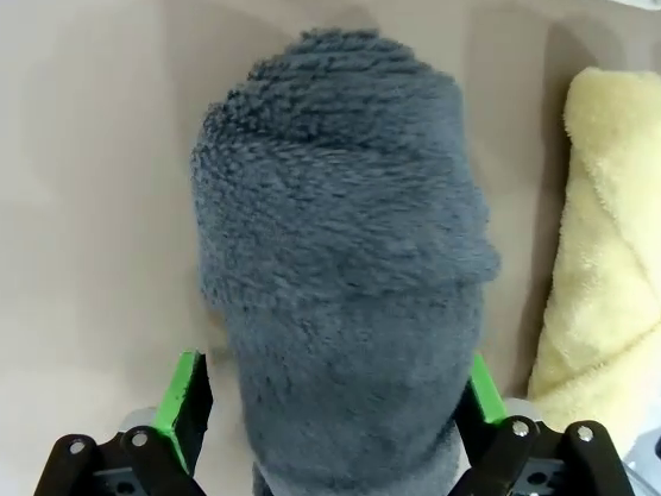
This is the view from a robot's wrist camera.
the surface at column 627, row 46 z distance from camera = 19.1 cm
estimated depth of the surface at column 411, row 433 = 10.8 cm
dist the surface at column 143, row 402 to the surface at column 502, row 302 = 17.9 cm
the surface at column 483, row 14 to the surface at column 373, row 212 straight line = 12.0 cm
